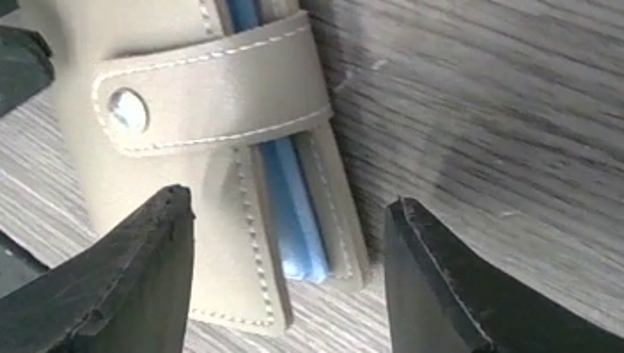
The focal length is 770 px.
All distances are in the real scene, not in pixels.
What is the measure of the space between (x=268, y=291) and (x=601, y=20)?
3.33 inches

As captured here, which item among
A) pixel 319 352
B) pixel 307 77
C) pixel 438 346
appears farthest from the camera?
pixel 319 352

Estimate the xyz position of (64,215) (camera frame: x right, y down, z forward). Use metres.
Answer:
(-0.079, 0.012, 0.245)

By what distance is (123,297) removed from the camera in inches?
3.69

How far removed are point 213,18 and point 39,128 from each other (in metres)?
0.111

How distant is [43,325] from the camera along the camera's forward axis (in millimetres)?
84

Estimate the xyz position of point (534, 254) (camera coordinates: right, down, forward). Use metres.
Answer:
(0.042, 0.015, 0.146)

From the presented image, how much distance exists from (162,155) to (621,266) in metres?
0.093

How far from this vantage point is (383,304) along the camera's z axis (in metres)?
0.176

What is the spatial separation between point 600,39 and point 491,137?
2.8 centimetres

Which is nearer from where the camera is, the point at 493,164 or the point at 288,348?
the point at 493,164

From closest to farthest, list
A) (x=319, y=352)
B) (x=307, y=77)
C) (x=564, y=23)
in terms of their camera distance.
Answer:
(x=564, y=23), (x=307, y=77), (x=319, y=352)

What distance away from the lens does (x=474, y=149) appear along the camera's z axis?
0.144m

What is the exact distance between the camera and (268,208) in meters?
0.159

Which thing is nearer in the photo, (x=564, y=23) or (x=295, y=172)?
(x=564, y=23)

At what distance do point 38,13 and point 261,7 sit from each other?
5.7 cm

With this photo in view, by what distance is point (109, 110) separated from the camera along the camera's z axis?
0.164 m

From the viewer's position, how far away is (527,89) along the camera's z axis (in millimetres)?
133

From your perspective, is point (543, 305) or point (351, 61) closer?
point (543, 305)

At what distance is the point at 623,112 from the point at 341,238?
2.53 inches

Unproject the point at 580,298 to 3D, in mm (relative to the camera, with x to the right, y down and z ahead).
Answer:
(50, 23, 145)

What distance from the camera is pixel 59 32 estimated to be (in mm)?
169

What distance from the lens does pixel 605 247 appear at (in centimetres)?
13.7
